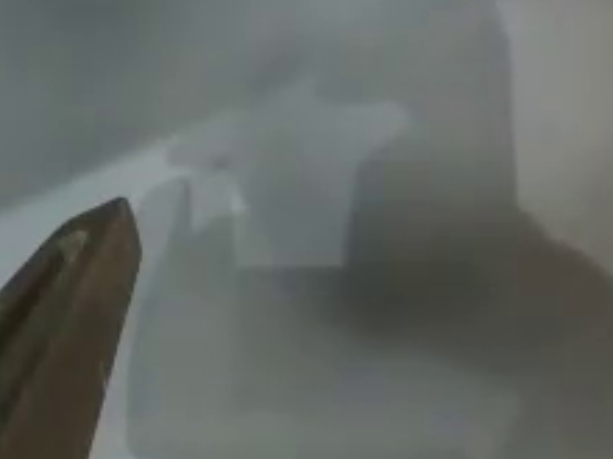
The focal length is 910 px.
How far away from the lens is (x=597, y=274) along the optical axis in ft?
0.549

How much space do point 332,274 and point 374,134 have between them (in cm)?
2.9

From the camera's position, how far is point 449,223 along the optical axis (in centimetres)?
17.4

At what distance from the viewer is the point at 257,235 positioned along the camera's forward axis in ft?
0.586

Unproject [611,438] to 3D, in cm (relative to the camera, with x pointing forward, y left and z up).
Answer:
(15.8, -5.6, -3.8)

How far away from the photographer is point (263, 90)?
0.613ft

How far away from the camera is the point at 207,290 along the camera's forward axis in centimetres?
17.7

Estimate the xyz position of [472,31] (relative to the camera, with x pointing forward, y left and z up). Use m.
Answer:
(0.184, -0.034, 0.040)

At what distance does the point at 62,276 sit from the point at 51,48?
0.098 metres

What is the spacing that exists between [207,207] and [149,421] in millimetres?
42

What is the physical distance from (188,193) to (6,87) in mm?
44

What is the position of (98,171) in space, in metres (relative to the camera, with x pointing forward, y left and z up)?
(0.187, 0.040, 0.011)

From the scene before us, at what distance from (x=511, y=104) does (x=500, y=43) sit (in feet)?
0.044

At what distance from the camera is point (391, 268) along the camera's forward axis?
0.173m

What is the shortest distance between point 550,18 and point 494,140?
2.9cm

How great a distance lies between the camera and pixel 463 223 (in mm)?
174

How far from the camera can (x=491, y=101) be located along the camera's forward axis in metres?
0.180

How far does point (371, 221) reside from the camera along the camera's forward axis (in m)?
0.176
